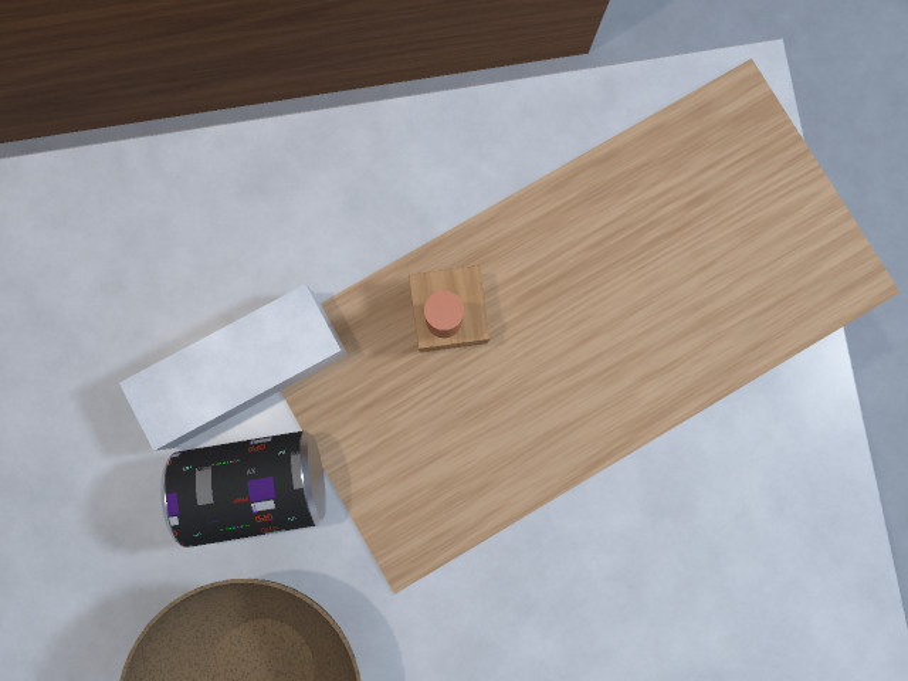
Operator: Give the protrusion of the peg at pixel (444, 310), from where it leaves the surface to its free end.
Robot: Approx. 5.9 centimeters.
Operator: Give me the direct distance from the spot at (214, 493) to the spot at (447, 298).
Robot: Approx. 22.2 centimeters.
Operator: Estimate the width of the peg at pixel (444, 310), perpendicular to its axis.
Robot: Approx. 2.9 centimeters.
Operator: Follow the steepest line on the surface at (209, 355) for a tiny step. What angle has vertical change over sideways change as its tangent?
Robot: Approx. 0 degrees.
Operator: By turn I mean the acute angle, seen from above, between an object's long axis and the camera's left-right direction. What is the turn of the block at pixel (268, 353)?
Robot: Approx. 29 degrees.
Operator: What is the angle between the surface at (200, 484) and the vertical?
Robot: Approx. 74 degrees.
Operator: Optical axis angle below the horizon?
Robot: Approx. 85 degrees.
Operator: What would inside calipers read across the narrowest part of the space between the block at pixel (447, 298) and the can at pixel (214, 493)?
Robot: Approx. 10.8 centimeters.
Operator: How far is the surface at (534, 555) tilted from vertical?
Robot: Approx. 90 degrees.
